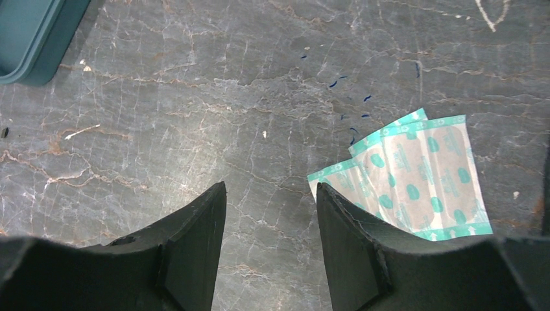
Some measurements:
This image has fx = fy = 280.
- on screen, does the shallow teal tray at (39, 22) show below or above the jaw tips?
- Above.
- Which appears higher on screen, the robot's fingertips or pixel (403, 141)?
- Pixel (403, 141).
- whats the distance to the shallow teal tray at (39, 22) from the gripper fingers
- 25.6 cm.
